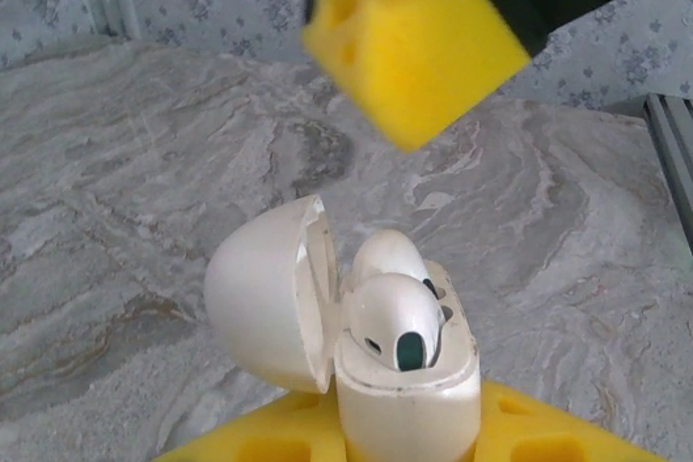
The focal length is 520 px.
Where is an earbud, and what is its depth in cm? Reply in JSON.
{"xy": [393, 316], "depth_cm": 6.7}
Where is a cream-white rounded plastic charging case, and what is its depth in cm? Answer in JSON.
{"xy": [271, 289], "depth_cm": 6.3}
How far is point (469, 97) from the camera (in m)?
0.11
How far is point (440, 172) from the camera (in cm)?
45.8
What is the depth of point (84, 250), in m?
0.35
